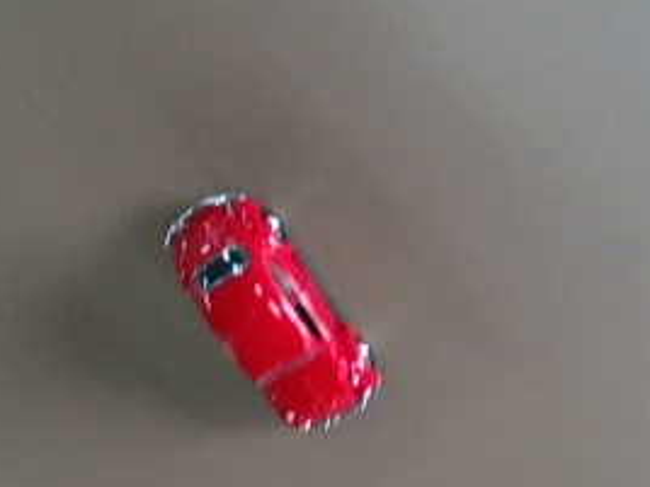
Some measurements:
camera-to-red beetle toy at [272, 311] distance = 36 centimetres.
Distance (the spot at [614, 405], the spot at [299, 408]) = 14 centimetres.
